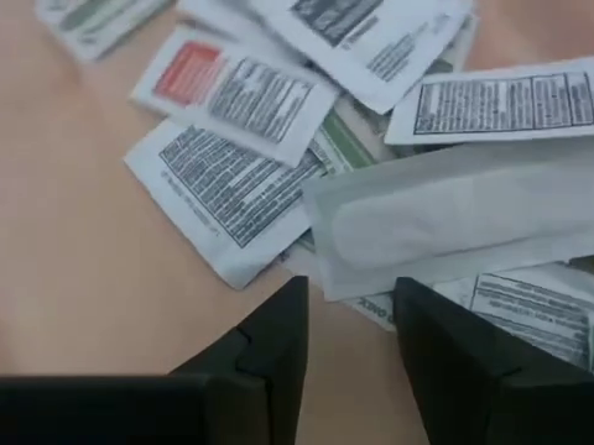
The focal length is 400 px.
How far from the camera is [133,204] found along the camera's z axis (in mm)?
125

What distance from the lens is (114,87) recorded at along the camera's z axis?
0.443 ft

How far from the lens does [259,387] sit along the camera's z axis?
0.05 metres

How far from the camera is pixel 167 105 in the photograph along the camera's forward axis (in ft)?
0.43

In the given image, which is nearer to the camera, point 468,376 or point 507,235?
point 468,376

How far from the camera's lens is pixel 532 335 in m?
0.10

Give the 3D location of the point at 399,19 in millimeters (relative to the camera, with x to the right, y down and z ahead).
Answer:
(33, -67, 130)

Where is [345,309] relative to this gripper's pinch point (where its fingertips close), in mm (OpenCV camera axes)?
(-2, 5, 3)

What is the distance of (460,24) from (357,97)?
0.04 metres

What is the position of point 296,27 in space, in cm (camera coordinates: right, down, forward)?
(0.0, -6.4, 13.2)

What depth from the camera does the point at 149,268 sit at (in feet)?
0.39

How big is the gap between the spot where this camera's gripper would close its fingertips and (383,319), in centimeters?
1.1

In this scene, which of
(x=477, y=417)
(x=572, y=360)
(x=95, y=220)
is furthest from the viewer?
(x=95, y=220)

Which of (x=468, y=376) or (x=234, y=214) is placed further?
(x=234, y=214)

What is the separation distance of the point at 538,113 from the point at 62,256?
14.6 centimetres

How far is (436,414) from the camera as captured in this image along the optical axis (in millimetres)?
78

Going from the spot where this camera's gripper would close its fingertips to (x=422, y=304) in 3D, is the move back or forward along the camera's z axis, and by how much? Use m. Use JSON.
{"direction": "back", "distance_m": 0.022}

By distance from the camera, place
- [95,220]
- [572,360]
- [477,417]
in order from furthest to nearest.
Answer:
[95,220] > [572,360] > [477,417]

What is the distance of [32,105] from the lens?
13.6 cm

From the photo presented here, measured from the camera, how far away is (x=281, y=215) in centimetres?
11.9

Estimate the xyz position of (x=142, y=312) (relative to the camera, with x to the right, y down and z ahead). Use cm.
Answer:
(-4.4, 2.6, 11.6)

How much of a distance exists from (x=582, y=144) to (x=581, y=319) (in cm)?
5.0

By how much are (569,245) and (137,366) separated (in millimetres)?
125

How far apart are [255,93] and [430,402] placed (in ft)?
0.33

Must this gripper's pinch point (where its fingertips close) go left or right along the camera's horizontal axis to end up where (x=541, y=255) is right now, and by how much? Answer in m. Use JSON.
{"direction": "right", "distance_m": 0.052}

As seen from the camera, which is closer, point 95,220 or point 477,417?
point 477,417
